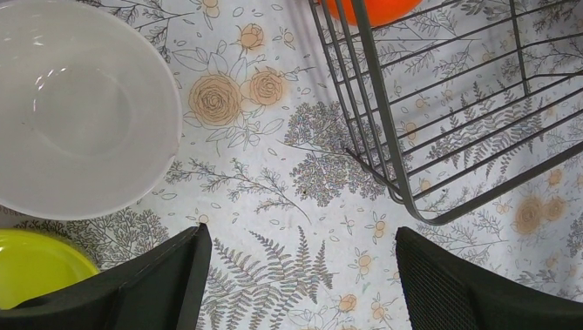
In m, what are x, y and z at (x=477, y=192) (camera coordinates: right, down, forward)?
(0.197, 0.029, 0.385)

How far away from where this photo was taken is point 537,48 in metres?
0.384

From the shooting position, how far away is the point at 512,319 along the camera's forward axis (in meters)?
0.062

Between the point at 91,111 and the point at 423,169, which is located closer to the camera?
the point at 91,111

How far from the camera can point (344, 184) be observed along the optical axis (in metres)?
0.334

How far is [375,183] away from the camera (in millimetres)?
344

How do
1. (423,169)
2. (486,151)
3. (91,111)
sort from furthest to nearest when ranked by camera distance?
1. (486,151)
2. (423,169)
3. (91,111)

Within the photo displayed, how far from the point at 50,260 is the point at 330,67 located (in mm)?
250

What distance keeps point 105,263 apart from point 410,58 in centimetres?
30.4

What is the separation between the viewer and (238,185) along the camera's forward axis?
304 millimetres

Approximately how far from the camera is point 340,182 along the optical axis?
332 millimetres

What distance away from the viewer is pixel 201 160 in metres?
0.293

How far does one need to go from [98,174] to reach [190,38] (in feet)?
0.380

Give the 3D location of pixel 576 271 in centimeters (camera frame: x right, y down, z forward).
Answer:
(36.5, 13.6, 45.5)

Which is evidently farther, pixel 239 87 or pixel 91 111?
pixel 239 87

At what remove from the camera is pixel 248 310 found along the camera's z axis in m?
0.320

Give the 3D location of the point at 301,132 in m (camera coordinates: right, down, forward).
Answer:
(0.008, -0.027, 0.315)

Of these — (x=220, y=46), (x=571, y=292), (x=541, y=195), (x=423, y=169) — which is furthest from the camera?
(x=571, y=292)

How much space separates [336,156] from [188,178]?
0.412 feet

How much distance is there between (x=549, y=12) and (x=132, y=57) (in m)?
0.405

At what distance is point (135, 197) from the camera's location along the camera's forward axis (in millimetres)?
221

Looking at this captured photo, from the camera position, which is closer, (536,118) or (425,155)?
(425,155)

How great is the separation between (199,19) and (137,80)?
65 mm
